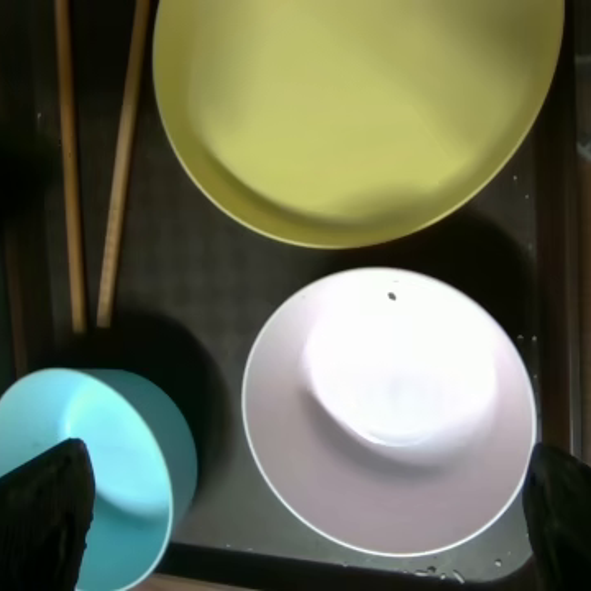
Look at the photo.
Q: How far to the left or right of where the gripper is pointing is the yellow plate @ x=352, y=105?
A: right: 2.2 centimetres
Q: How far should the hand move laterally to line up with the white bowl @ x=389, y=409?
A: right: 4.2 centimetres
Q: what's the forward distance to the yellow plate @ x=352, y=105 from the fingertips along the gripper's pointing direction
A: about 19.6 centimetres
Q: Compute the distance along the gripper's forward axis from the finger tips to the white bowl @ x=389, y=409.
A: about 14.1 centimetres
